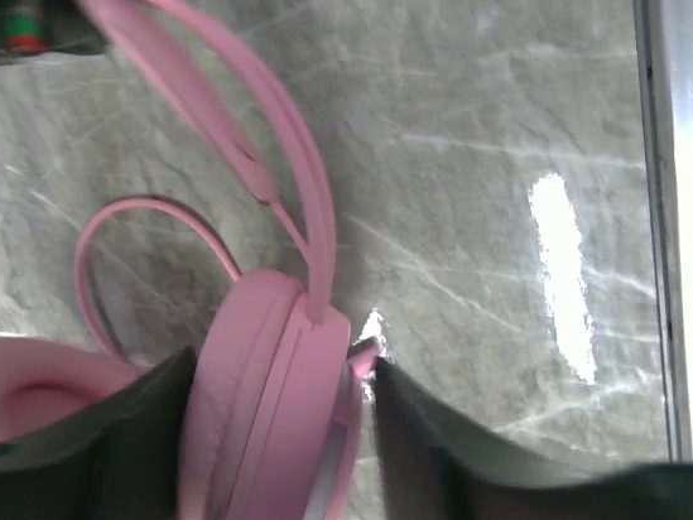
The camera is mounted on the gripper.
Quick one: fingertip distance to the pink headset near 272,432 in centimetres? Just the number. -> 3.0
